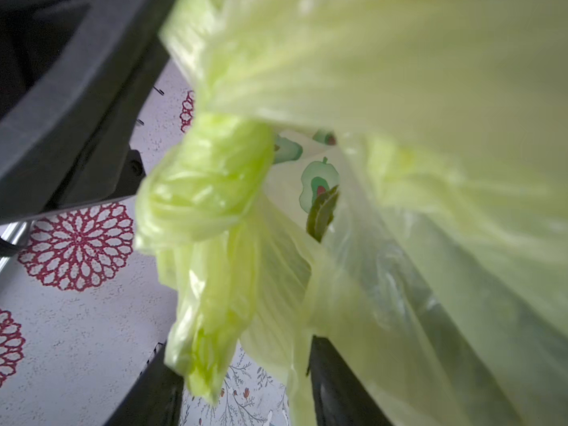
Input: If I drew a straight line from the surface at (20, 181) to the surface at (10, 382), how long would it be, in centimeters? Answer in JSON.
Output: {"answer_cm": 72.1}
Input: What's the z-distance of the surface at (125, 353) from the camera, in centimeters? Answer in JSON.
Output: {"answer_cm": 60.0}
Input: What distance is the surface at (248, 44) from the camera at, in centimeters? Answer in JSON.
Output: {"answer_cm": 5.0}
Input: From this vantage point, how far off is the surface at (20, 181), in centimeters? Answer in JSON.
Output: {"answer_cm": 6.3}
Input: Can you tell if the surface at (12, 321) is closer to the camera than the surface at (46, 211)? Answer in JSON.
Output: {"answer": false}
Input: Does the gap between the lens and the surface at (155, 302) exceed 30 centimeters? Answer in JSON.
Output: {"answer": true}
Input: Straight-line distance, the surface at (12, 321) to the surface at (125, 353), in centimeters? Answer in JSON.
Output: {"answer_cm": 23.5}
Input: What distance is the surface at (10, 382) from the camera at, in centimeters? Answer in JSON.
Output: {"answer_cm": 48.5}
